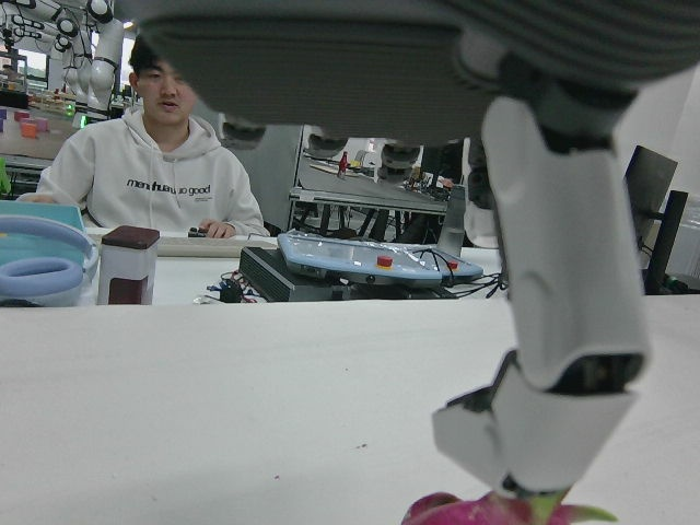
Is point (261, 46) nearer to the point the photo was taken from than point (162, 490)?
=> yes
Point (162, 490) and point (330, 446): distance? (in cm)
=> 13.3 cm
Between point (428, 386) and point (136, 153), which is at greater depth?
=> point (136, 153)
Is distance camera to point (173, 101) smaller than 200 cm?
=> yes
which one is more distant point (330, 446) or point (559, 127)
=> point (330, 446)
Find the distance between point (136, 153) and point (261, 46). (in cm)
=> 150.6 cm
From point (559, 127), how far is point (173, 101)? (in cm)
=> 151.5 cm
